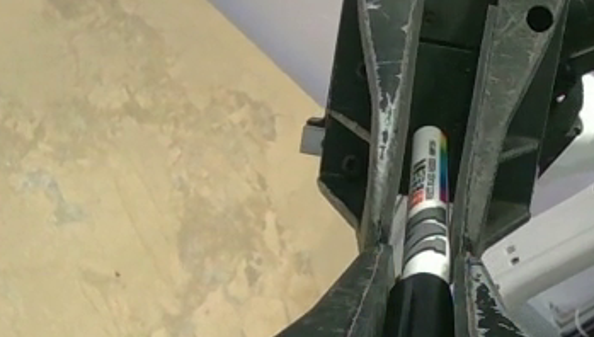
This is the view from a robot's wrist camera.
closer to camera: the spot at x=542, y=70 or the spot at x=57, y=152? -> spot at x=542, y=70
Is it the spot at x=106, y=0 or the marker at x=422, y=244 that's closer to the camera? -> marker at x=422, y=244
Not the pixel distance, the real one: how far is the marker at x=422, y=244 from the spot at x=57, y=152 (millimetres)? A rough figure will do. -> 573
